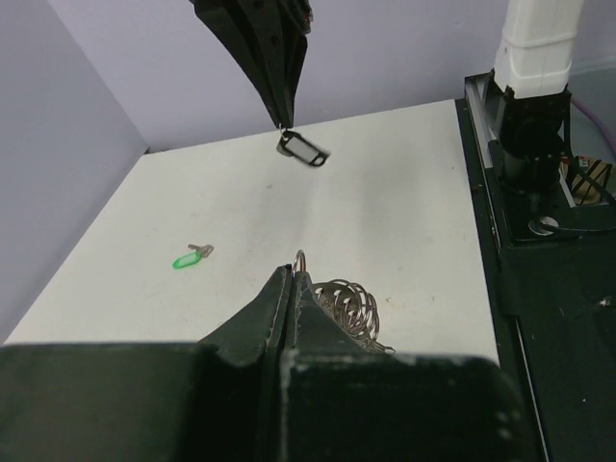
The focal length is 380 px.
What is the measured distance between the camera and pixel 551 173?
0.444m

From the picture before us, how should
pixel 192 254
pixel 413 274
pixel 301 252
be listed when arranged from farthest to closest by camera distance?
1. pixel 192 254
2. pixel 301 252
3. pixel 413 274

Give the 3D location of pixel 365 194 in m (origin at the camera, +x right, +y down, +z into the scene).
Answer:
(0.089, -0.061, 0.572)

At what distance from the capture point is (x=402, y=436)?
2.9cm

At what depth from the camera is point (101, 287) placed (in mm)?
612

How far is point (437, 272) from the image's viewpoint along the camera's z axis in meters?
0.443

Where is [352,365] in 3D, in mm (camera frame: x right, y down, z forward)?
(4, 11, 33)

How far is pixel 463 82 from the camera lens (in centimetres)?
70.3

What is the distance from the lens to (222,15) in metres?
0.258

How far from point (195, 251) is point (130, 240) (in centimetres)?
16.3

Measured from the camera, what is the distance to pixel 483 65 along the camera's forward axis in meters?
0.675

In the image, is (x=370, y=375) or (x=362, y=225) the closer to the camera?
(x=370, y=375)

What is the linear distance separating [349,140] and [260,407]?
2.189 feet

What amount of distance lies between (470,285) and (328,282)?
0.165 meters

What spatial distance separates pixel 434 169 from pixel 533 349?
294 mm

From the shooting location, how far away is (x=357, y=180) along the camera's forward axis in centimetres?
59.9

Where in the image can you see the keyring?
[345, 303]

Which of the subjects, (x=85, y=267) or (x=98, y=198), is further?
(x=98, y=198)
